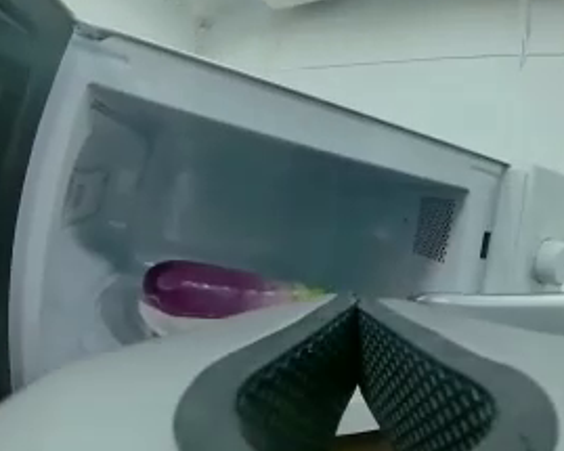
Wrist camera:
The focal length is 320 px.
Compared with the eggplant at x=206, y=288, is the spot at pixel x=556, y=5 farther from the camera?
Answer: Yes.
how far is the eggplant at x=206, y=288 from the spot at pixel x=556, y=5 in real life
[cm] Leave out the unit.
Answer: 263.2
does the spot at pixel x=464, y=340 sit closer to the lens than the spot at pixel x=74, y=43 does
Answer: Yes.
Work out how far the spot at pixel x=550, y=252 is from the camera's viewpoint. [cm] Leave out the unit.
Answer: 20.8
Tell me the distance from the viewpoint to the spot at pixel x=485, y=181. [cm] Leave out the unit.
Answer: 22.7
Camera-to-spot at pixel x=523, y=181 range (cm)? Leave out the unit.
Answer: 21.5
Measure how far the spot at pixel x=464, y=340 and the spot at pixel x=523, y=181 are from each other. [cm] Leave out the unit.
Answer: 21.8
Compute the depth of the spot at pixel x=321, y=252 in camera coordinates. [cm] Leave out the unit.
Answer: 48.0
